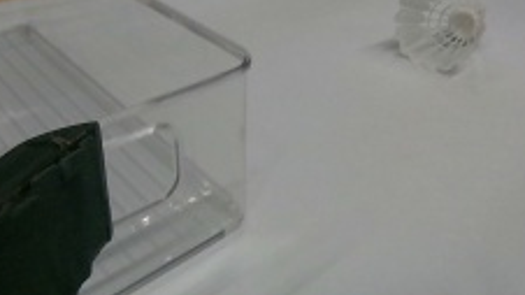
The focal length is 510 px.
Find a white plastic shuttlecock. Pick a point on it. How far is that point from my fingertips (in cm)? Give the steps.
Where the fingertips would meet: at (352, 159), depth ≈ 11.4 cm
White plastic shuttlecock: at (440, 15), depth ≈ 35.4 cm
Forward = object depth - fingertip depth = 35.4 - 11.4 = 24.0 cm
Right of the fingertips ≈ 8.2 cm
Down from the fingertips ≈ -8.5 cm
Total distance = sqrt(forward^2 + right^2 + down^2) = sqrt(24.0^2 + 8.2^2 + (-8.5)^2) = 26.7 cm
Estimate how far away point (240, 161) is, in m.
0.194
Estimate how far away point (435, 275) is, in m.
0.204
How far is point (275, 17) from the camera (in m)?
0.402
